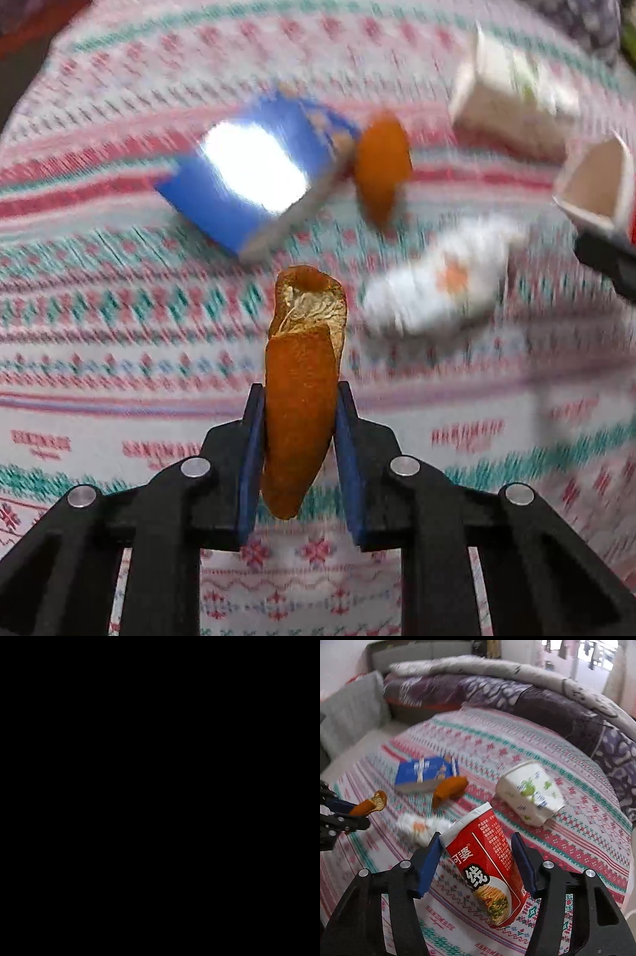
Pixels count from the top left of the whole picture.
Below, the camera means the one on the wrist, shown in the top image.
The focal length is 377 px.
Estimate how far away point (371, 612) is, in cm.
13.6
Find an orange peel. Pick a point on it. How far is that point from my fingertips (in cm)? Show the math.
Where the fingertips would meet: pixel (299, 402), depth ≈ 13.1 cm
Orange peel: pixel (301, 381), depth ≈ 10.7 cm
Forward = object depth - fingertip depth = 10.7 - 13.1 = -2.4 cm
Right of the fingertips ≈ 0.0 cm
Down from the fingertips ≈ -1.2 cm
Distance = √(forward² + right² + down²) = √((-2.4)² + 0.0² + (-1.2)²) = 2.7 cm
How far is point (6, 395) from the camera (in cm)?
15.3
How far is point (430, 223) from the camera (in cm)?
18.4
